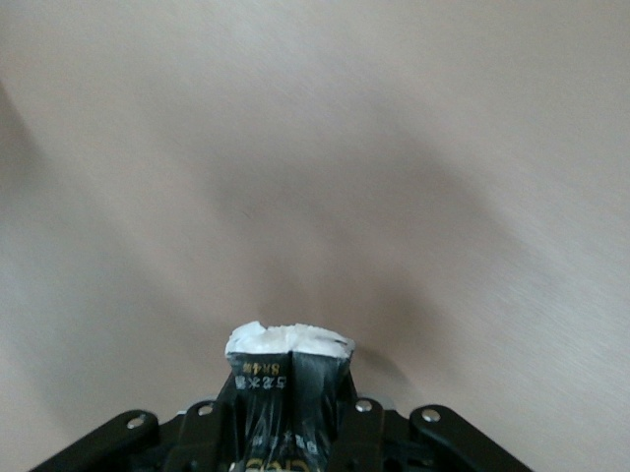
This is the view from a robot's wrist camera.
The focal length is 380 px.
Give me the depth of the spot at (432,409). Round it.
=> 0.11 m
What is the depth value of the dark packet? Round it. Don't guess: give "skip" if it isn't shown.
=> 0.12 m
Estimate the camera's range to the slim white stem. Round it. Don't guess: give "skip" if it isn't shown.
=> skip
